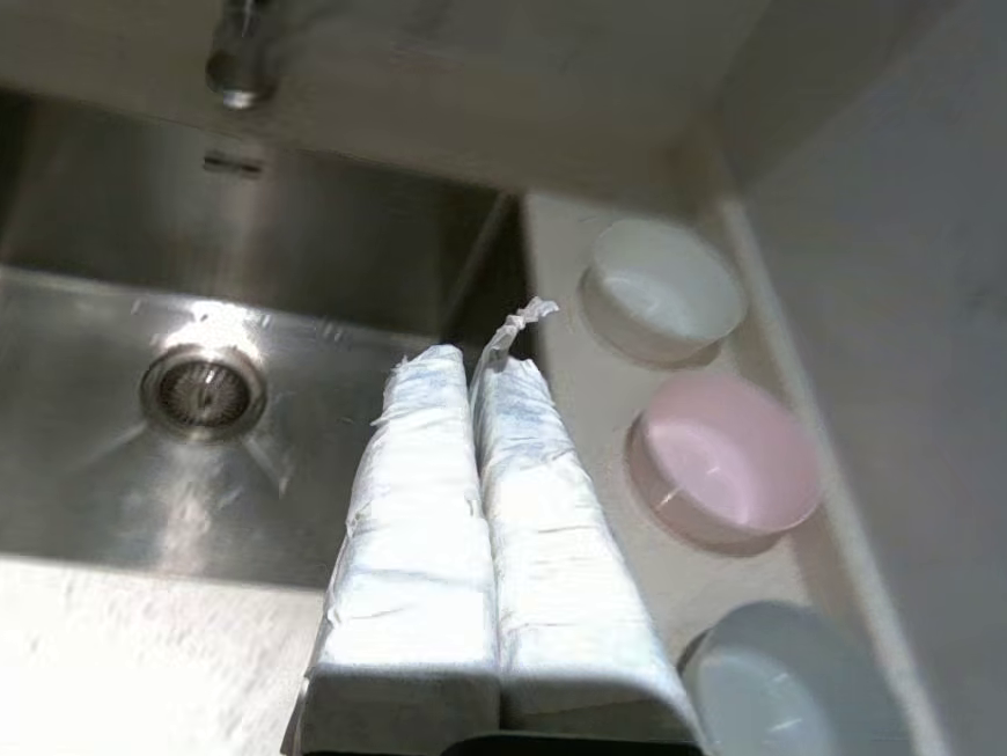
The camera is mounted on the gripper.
1. Which way must the camera pan, left or right, for the drain to leave the frame without ever passing the middle?
A. right
B. left
A
2. To centre the pale pink round bowl located at <721, 459> in a zoomed-in view, which direction should the image itself be dragged, right or left?
A. left
B. right
A
